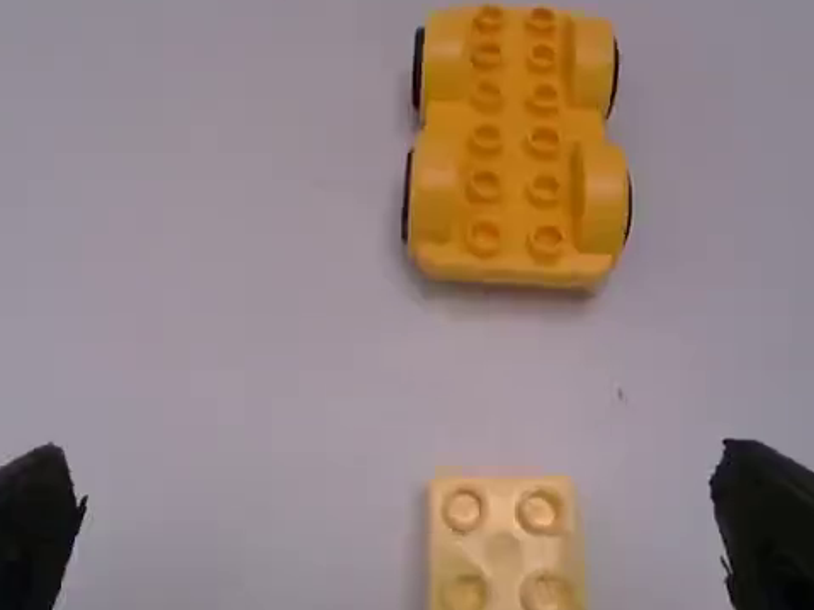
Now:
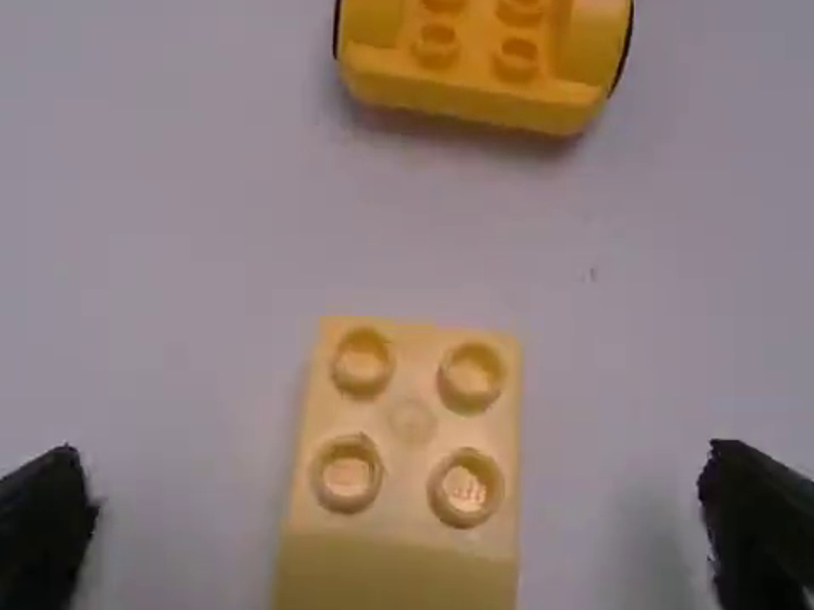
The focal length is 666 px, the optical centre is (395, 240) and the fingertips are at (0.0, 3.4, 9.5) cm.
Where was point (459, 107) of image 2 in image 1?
[506, 278]
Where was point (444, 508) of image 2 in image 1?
out of view
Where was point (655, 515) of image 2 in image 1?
[687, 595]
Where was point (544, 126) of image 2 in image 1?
[572, 285]
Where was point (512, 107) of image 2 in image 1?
[547, 278]
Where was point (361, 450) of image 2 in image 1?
[473, 577]
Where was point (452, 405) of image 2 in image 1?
[530, 534]
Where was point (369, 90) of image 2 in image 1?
[435, 270]
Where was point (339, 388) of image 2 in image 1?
[450, 530]
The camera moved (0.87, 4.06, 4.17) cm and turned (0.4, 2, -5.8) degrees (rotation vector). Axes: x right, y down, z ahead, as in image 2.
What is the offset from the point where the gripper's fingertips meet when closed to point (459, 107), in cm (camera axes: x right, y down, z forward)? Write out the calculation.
In image 1: (506, 278)
Lens distortion: small
Corrected for the turn = (506, 278) rotated by (-0.4, -2, 5.8) degrees = (478, 292)
Shift in y = 292 - 107 = 185 px
Pixels from centre = 292 - 240 = 52 px
Depth = (focal length * move down - pixels from centre * move ahead) / shift = (666 * 4.06 - 52 * 4.17) / 185 = (2703.96 - 216.84) / 185 = 2487.12 / 185 = 13.4 cm
Right of the camera = (x - centre x) * depth / focal length = (459 - 395) * 13.4 / 666 = 1.3 cm
Down from the camera = (y - centre y) * depth / focal length = (107 - 240) * 13.4 / 666 = -2.7 cm
Offset = (right, down, depth) - fingertips = (1.3, -2.7, 13.4) - (0.0, 3.4, 9.5) = (1.3, -6.1, 3.9) cm
If I closed now, would that point be between the fingertips? no
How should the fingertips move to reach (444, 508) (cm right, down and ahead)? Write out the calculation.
In image 1: out of view, so can't triangulate
Depth ≈ 8.6 cm
Right of the camera = (x - centre x) * depth / focal length = (444 - 395) * 8.6 / 666 = 0.6 cm
Down from the camera = (y - centre y) * depth / focal length = (508 - 240) * 8.6 / 666 = 3.5 cm
Offset = (right, down, depth) - fingertips = (0.6, 3.5, 8.6) - (0.0, 3.4, 9.5) = (0.6, 0.1, -0.9) cm
If I closed now, would that point be between the fingertips? yes
